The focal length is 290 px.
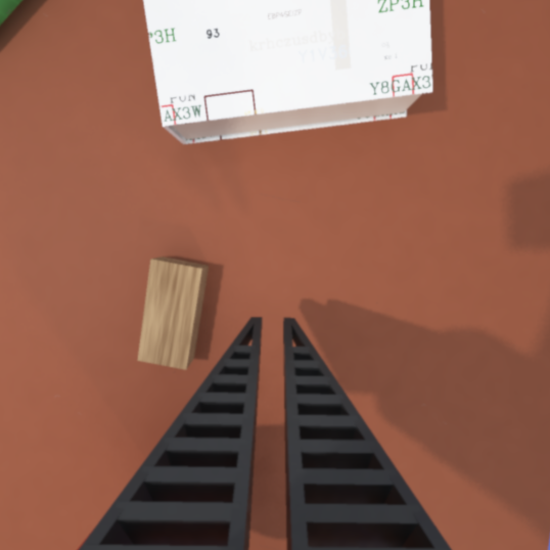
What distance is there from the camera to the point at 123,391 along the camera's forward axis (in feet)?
0.607

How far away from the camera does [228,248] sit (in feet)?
0.557

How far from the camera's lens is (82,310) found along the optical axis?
0.178 metres

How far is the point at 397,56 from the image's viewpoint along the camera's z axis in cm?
12.6

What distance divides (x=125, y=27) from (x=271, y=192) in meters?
0.116

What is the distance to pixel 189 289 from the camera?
0.159m

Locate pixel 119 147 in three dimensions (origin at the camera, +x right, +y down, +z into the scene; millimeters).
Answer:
(-88, -72, 163)

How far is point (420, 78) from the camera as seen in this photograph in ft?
0.416

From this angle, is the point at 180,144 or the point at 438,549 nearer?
the point at 438,549

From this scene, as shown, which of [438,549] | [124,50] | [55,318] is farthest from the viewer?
[55,318]

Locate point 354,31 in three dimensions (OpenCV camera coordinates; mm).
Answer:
(34, -106, 125)

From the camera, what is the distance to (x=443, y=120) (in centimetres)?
15.6

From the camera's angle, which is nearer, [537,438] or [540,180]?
[540,180]

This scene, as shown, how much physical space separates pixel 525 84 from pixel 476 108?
0.089ft

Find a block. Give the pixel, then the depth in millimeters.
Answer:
(172, 312), 161 millimeters

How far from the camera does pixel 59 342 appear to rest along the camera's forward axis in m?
0.182

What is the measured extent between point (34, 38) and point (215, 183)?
123 mm

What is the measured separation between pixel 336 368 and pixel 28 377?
0.194 metres
